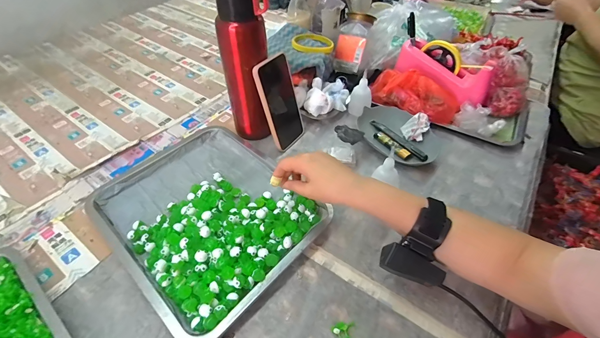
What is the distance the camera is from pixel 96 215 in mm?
429

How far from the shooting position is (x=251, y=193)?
475mm

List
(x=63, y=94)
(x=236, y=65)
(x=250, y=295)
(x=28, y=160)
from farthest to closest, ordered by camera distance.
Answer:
(x=63, y=94), (x=28, y=160), (x=236, y=65), (x=250, y=295)

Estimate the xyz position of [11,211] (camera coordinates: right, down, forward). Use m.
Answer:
(-0.447, 0.067, 0.449)

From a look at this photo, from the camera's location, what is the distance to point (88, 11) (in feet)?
5.655

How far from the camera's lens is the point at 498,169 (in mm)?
510

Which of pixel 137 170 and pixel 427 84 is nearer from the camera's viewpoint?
pixel 137 170

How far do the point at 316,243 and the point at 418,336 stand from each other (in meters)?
0.166

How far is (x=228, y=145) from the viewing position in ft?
1.801

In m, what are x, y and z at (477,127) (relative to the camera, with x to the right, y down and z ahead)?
(0.345, -0.081, 0.562)

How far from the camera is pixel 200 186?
470 millimetres

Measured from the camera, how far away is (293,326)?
34.5 cm

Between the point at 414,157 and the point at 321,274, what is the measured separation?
0.901 feet

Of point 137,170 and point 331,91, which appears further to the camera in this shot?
point 331,91

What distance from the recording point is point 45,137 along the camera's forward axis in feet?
1.840

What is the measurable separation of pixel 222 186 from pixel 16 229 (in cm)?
30.3

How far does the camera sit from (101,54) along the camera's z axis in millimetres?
776

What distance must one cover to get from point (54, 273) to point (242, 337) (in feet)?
0.885

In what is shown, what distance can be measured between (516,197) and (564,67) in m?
0.698

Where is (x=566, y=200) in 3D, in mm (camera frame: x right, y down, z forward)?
(665, 79, 723)

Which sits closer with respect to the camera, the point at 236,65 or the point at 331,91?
the point at 236,65

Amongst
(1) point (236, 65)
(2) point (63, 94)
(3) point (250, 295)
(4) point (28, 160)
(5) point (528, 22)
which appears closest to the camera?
(3) point (250, 295)

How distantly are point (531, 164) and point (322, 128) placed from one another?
1.252 ft
